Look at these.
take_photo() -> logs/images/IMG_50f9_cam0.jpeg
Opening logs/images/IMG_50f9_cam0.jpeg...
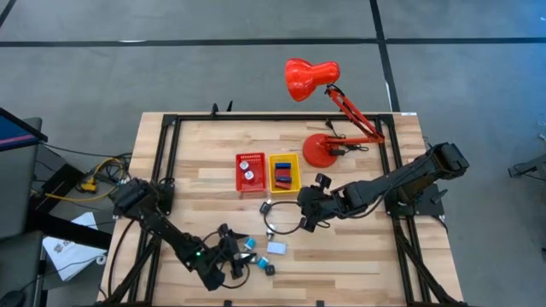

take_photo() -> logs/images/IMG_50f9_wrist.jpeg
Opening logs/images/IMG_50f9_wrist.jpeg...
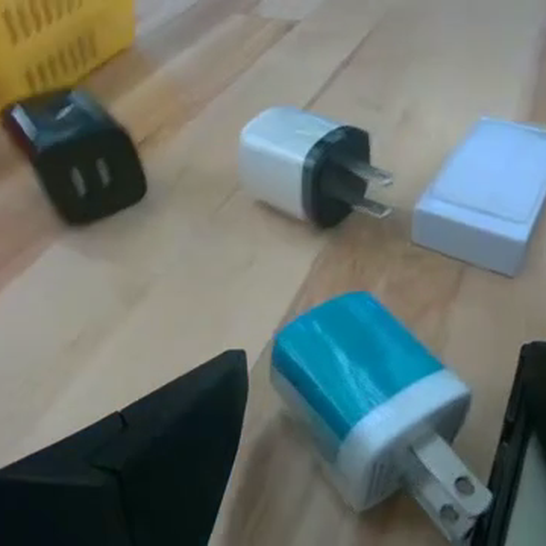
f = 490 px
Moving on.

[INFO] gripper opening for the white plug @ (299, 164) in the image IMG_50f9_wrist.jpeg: 4.6 centimeters.
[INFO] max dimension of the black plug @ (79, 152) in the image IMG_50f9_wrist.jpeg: 4.8 centimeters.
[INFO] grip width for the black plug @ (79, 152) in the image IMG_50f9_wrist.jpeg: 3.1 centimeters.
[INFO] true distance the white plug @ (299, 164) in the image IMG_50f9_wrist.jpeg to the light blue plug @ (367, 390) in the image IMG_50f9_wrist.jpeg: 8.4 centimeters.
